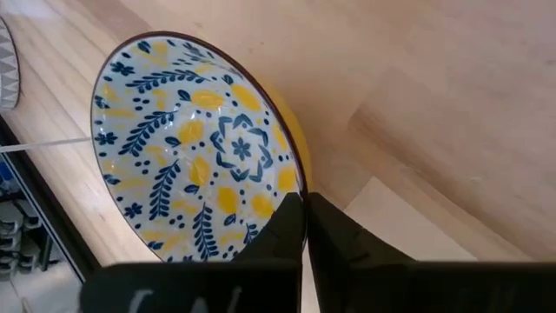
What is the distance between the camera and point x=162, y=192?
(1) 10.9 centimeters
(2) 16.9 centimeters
2
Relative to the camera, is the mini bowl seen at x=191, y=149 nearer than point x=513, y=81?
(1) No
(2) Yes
1
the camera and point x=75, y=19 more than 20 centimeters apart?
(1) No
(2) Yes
2
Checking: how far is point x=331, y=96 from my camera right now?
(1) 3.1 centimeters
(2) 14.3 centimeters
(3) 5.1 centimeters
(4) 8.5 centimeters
2
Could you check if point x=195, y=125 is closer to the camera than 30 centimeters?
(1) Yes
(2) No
1
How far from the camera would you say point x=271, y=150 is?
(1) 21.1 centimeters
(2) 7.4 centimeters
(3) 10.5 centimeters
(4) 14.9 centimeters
4
